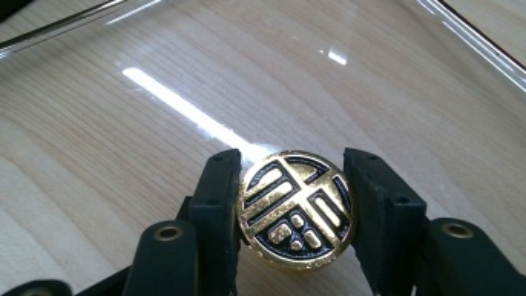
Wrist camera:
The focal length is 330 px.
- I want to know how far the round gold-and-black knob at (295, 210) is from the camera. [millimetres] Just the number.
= 77
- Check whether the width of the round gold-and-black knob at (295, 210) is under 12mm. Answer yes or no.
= no
